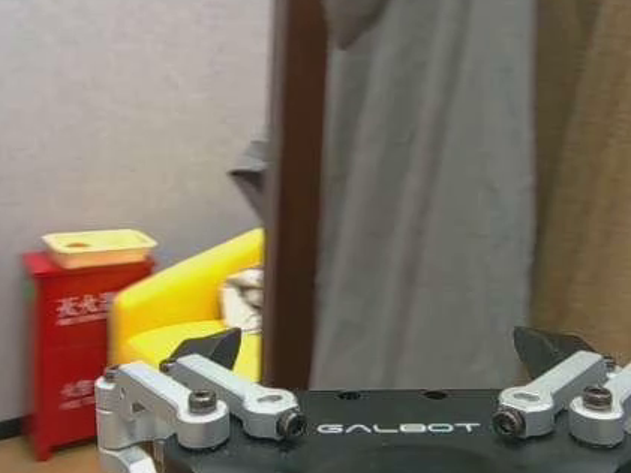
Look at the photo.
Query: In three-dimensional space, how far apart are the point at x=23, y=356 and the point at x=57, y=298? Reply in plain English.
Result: About 0.9 ft, straight-line.
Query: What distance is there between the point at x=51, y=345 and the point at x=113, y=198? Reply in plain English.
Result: I get 1.6 ft.
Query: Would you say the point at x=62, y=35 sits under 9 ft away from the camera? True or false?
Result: true
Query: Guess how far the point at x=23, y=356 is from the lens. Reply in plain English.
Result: The depth is 5.9 ft.
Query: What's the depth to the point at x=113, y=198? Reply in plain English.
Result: Somewhere near 6.1 ft.
